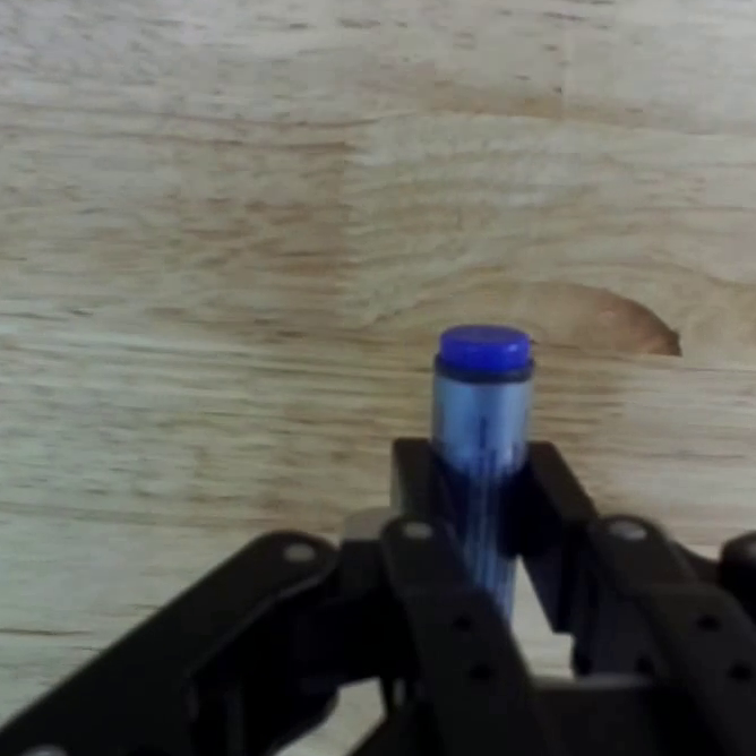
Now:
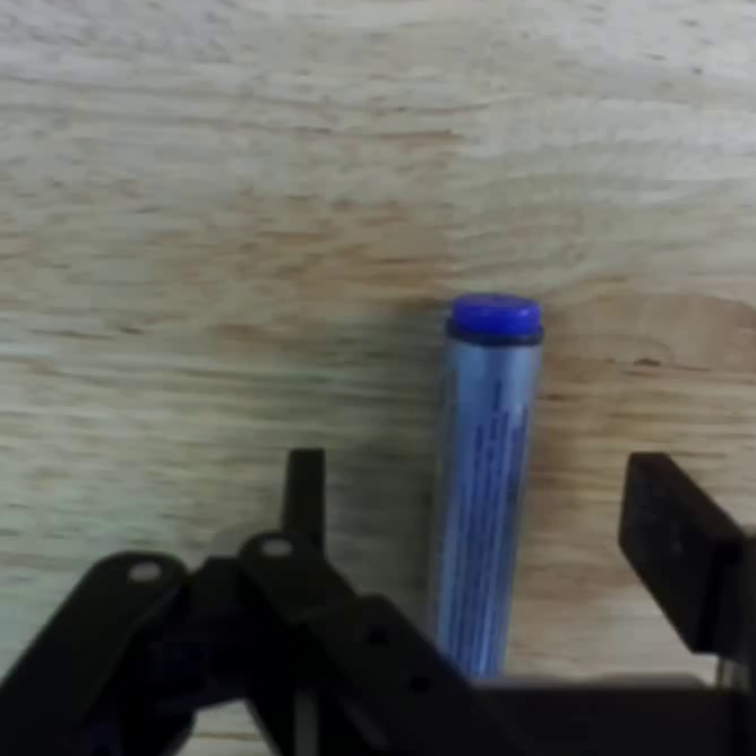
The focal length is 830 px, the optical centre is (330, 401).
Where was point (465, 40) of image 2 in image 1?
[354, 64]
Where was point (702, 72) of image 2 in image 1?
[562, 91]
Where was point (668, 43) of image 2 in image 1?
[531, 66]
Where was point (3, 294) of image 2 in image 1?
out of view
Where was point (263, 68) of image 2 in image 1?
[181, 90]
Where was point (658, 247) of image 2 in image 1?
[529, 241]
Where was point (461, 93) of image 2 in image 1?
[352, 110]
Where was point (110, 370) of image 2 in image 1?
[64, 346]
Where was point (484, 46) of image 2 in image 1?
[371, 70]
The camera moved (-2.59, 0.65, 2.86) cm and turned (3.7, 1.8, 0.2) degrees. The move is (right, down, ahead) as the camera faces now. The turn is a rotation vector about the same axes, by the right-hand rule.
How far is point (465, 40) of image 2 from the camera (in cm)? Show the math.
In image 1: (354, 64)
Lens distortion: small
Without the rotation = (354, 64) rotated by (-3.7, -1.8, -0.2) degrees = (327, 125)
Parallax in x = 327 - 465 = -138 px
Pixels from centre = 327 - 330 = -3 px
Depth = (focal length * move right - pixels from centre * move ahead) / parallax = (830 * (-2.59) - (-3) * 2.86) / (-138) = (-2149.7 - (-8.58)) / (-138) = -2141.12 / (-138) = 15.5 cm
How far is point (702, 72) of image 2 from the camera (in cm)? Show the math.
In image 1: (562, 91)
Lens distortion: small
Without the rotation = (562, 91) rotated by (-3.7, -1.8, -0.2) degrees = (529, 152)
Parallax in x = 529 - 702 = -173 px
Pixels from centre = 529 - 330 = 199 px
Depth = (focal length * move right - pixels from centre * move ahead) / parallax = (830 * (-2.59) - 199 * 2.86) / (-173) = (-2149.7 - 569.14) / (-173) = -2718.84 / (-173) = 15.7 cm
